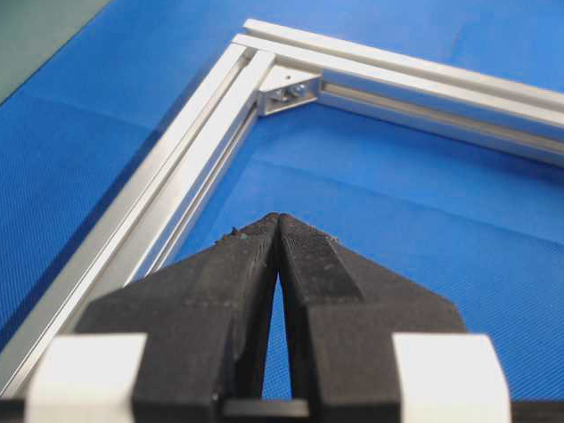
What's the z-distance of the corner bracket near (290, 90) from the camera? -> 332mm
What's the z-distance of the point at (169, 315) from the camera? -> 73mm
What's the z-distance of the point at (130, 269) from the camera? -> 237mm
What's the z-distance of the point at (560, 301) from the camera? -> 269mm
